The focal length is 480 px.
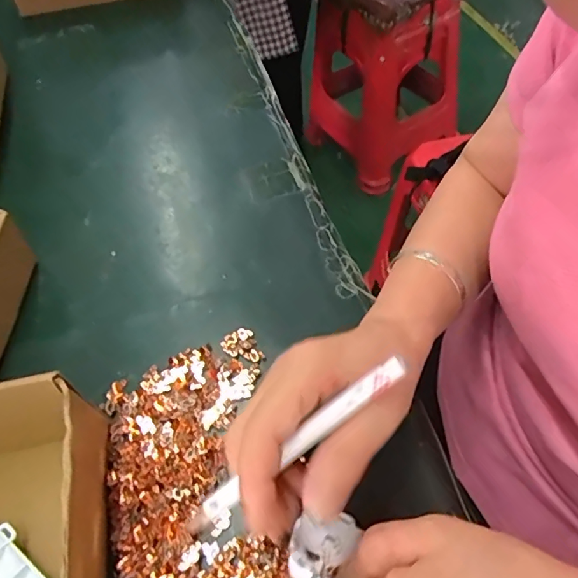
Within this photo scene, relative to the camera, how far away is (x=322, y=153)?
1580 mm

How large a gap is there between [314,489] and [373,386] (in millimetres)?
52

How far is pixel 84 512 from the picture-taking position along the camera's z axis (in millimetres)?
284

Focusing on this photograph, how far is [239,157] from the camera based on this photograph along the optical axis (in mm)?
464

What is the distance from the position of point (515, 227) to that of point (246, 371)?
0.194 meters

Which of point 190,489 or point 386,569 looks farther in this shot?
point 190,489

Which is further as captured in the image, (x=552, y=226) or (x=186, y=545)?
(x=186, y=545)

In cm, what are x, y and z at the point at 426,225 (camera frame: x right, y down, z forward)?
(10.4, -4.8, 34.8)

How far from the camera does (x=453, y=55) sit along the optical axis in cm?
121.7

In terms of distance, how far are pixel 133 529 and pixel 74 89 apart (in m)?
0.491

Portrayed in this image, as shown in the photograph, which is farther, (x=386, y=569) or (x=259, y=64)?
(x=259, y=64)

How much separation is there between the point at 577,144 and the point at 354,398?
163 millimetres

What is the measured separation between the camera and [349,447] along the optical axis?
0.735ft

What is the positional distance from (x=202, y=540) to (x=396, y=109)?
3.976 ft

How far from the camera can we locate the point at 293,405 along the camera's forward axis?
22.8 centimetres

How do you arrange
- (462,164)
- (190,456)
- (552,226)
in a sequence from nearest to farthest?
1. (552,226)
2. (190,456)
3. (462,164)

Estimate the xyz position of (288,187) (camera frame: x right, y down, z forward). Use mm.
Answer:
(1, -93, 435)

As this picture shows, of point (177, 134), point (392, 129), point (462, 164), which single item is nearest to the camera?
point (462, 164)

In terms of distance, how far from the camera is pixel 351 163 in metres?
1.606

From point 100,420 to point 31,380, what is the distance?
61mm

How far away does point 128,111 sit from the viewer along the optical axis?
57.2 cm

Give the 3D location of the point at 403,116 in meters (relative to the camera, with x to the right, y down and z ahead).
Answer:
(0.320, -0.480, 1.283)

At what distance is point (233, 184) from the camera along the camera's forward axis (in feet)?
1.448
